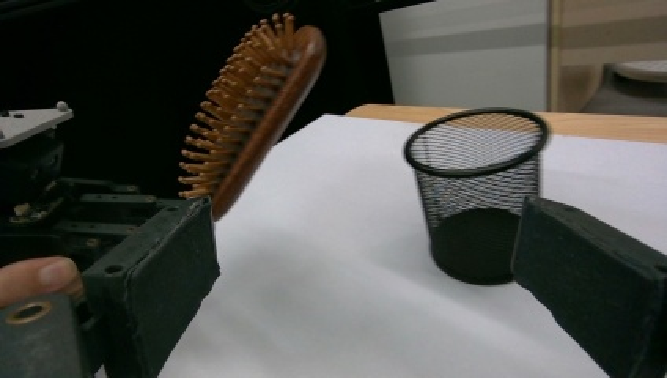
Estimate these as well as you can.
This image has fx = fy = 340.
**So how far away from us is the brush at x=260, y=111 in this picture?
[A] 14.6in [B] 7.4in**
B

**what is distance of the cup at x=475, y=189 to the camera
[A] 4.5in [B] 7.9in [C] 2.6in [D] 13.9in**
B

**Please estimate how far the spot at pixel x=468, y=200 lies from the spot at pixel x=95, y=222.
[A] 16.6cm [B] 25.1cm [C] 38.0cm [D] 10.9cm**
B

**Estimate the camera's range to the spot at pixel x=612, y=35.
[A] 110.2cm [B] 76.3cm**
A

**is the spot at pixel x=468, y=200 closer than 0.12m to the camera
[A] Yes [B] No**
B

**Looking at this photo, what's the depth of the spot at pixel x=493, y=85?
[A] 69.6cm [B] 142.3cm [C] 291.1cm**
B

